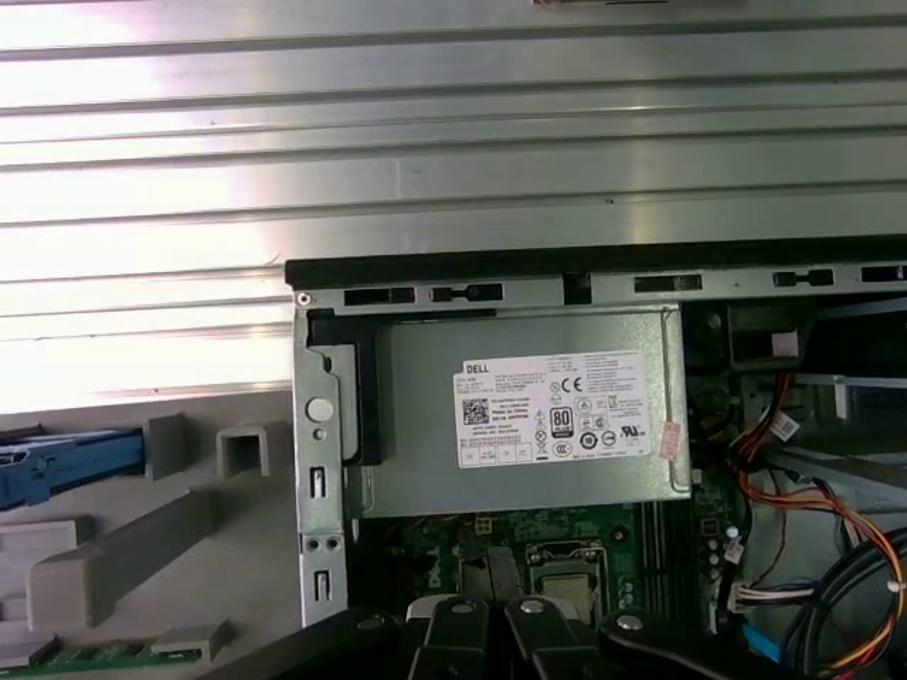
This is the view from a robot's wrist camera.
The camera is 0.379 m above the tabletop.
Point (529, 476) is 0.155 m above the tabletop.
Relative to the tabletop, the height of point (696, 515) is 0.017 m.
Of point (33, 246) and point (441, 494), point (441, 494) is higher.
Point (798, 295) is 0.163 m above the tabletop.
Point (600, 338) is 0.156 m above the tabletop.
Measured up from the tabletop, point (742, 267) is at 0.166 m.
